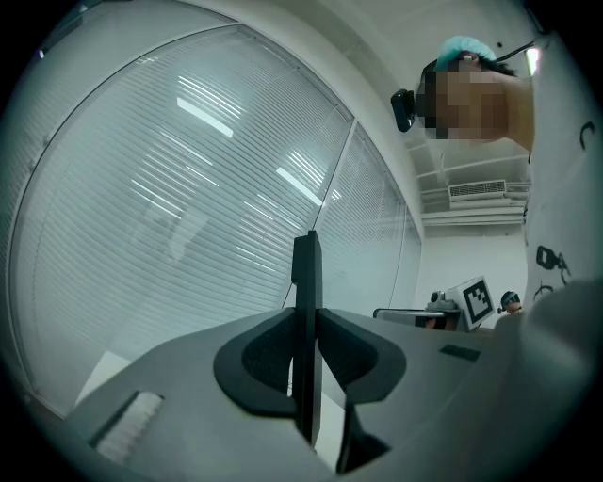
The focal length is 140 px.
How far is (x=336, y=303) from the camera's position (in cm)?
68.8

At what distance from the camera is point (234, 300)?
1.361 feet

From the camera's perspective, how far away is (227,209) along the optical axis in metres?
0.41

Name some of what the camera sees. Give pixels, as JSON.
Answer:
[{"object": "handset", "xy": [305, 273]}]

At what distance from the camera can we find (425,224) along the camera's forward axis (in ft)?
6.27

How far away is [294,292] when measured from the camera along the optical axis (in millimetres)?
499

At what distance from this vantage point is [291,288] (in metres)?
0.49

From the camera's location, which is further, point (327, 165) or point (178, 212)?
point (327, 165)

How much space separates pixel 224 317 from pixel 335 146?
965 millimetres

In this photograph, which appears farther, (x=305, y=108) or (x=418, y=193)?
(x=418, y=193)

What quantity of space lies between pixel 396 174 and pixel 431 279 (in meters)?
1.63

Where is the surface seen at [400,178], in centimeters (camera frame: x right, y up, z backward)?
(109.8, 69.6, -132.2)

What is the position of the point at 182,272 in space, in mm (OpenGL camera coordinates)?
(-337, -90, -326)

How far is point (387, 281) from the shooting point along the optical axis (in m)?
1.04

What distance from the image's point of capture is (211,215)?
37.8 centimetres

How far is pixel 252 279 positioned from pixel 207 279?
5.67 inches

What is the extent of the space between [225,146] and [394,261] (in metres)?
1.39

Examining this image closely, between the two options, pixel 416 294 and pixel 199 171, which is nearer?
pixel 199 171
